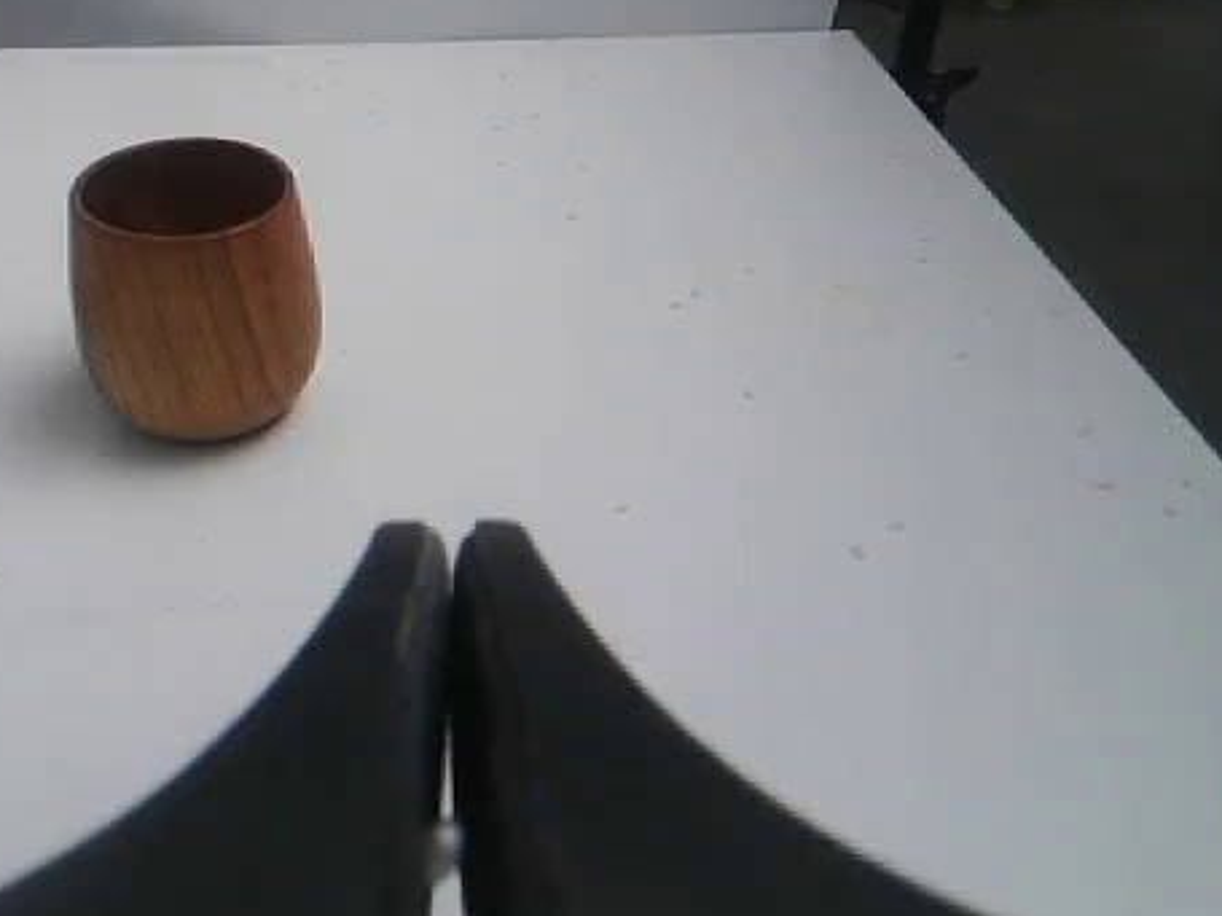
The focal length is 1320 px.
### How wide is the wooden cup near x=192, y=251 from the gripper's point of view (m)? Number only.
0.073

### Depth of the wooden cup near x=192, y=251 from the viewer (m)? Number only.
0.372

